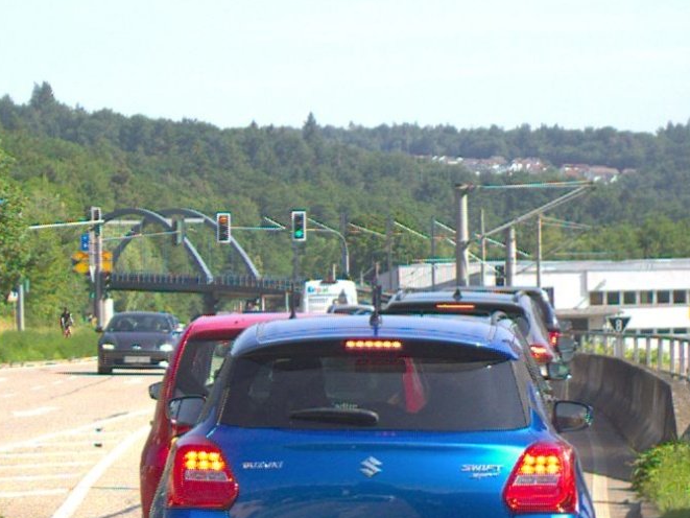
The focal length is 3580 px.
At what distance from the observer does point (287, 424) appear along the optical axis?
1352cm

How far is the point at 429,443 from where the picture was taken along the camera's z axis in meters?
13.5

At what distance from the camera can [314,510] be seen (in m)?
13.5

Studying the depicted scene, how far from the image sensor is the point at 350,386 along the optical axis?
48.4 feet

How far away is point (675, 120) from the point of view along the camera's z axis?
27489mm
